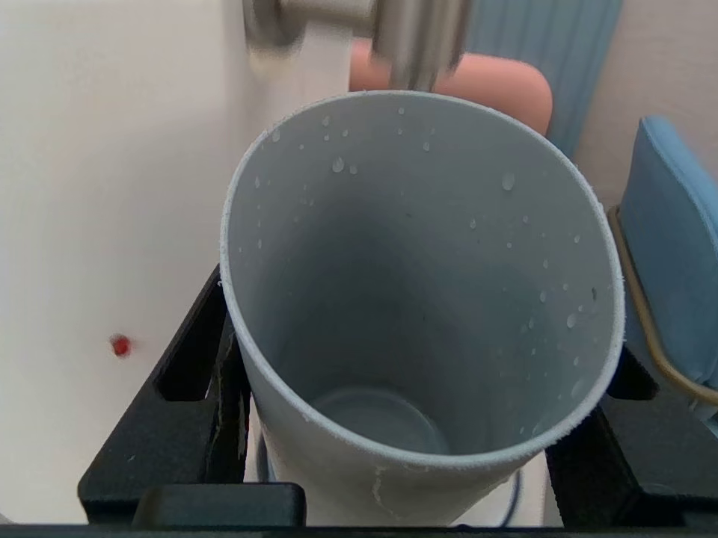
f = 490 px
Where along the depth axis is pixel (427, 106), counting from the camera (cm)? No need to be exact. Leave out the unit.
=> 11
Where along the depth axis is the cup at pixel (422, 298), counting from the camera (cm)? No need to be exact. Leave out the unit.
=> 15
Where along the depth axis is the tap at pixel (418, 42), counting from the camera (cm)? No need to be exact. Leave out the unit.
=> 14
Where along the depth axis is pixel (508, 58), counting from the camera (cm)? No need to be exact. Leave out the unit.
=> 99
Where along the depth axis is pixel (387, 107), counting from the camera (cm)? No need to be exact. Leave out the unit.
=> 11
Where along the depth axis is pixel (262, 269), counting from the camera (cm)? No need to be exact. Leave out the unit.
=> 12
